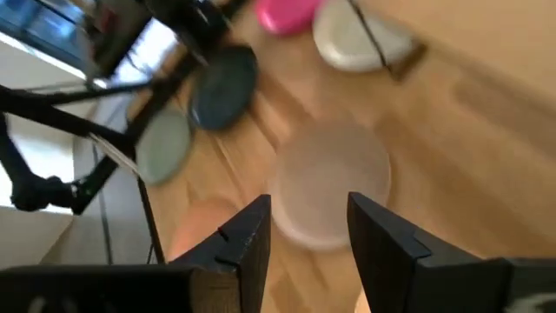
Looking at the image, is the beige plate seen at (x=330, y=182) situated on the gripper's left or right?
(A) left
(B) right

B

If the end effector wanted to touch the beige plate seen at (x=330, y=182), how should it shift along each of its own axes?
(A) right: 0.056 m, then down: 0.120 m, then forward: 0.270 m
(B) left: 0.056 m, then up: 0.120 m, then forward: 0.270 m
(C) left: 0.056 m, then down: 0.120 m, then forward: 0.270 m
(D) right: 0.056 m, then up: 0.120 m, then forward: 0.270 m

A

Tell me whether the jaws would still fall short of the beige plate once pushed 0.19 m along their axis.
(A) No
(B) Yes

B

